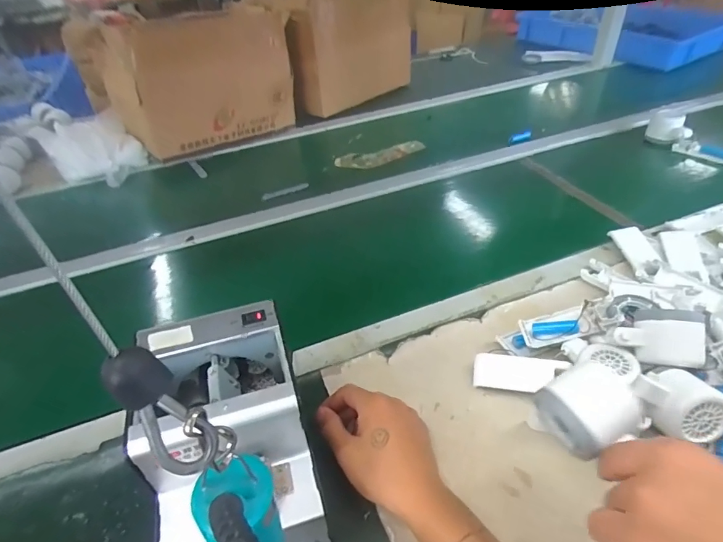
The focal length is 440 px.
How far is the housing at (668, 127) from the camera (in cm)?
89.6
